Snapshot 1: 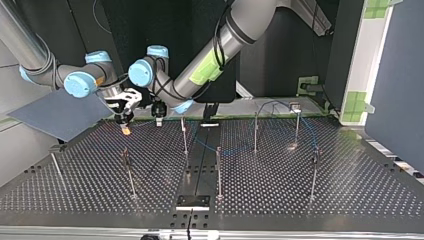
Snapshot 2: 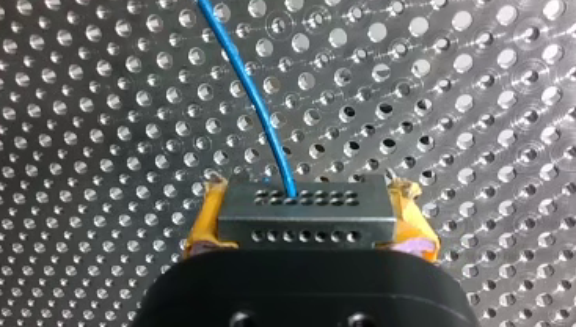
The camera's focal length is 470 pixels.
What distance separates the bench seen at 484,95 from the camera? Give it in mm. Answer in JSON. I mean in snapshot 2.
{"answer_mm": 233}
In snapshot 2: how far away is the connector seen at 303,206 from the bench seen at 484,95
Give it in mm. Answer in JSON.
{"answer_mm": 156}
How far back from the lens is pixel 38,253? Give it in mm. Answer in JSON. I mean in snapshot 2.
{"answer_mm": 361}
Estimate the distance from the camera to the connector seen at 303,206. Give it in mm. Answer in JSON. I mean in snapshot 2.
{"answer_mm": 117}
